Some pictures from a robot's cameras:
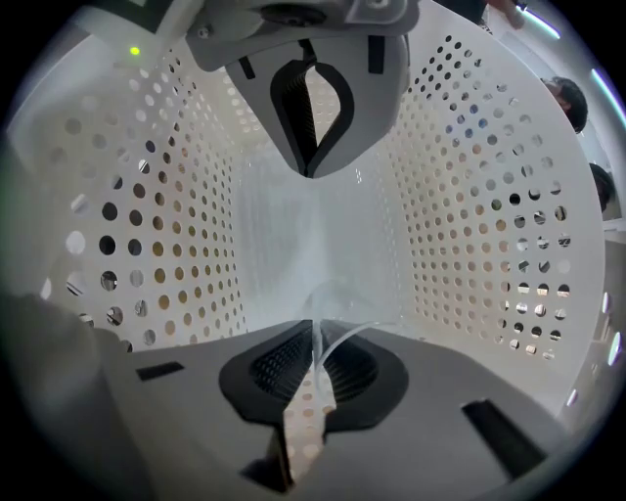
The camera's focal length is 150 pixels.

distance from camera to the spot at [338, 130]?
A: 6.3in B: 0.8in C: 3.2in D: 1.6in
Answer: C
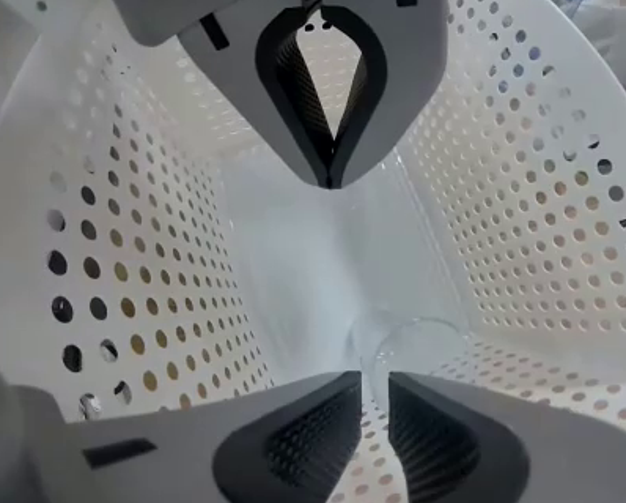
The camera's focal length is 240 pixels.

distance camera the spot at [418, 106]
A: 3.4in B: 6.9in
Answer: A
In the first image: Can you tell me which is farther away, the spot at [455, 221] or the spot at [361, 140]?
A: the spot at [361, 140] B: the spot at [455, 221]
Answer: B
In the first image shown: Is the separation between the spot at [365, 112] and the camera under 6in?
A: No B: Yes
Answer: B
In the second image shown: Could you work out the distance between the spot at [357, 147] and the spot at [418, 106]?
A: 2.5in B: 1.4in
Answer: B
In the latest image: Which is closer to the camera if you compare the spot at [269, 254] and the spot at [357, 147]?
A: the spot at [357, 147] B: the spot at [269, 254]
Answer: A
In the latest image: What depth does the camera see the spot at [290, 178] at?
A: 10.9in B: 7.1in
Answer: A
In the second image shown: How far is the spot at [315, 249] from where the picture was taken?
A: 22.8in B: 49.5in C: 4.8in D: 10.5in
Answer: D
